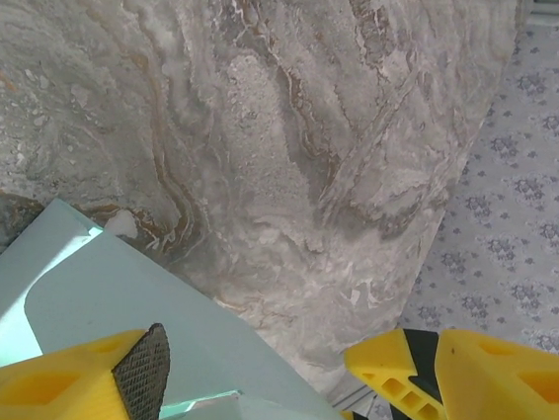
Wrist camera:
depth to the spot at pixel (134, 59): 194 millimeters
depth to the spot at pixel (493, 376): 66 millimeters
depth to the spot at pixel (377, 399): 775 millimeters
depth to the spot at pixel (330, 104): 321 millimeters
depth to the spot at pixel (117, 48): 186 millimeters
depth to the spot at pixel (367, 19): 313 millimeters
